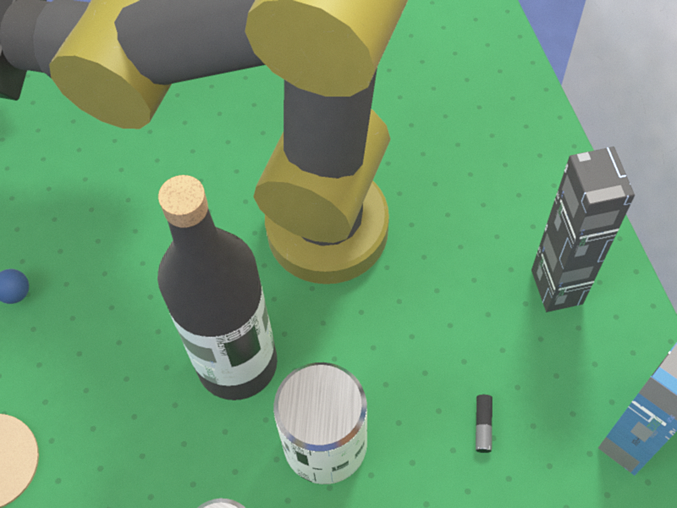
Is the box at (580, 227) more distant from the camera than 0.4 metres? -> Yes
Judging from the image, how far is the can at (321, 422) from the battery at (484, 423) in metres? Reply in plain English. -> The actual distance between the can at (321, 422) and the battery at (484, 423) is close to 0.171 metres.
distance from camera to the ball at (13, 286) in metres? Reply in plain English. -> Looking through the camera, the ball at (13, 286) is about 0.910 metres away.
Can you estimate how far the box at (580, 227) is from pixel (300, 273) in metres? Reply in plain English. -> The distance separating pixel (300, 273) and the box at (580, 227) is roughly 0.280 metres.
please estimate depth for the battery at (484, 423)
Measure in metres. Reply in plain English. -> The camera sees the battery at (484, 423) at a depth of 0.853 metres.
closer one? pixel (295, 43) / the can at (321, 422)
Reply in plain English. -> Weighing pixel (295, 43) against the can at (321, 422) for camera distance, the nearer is pixel (295, 43).
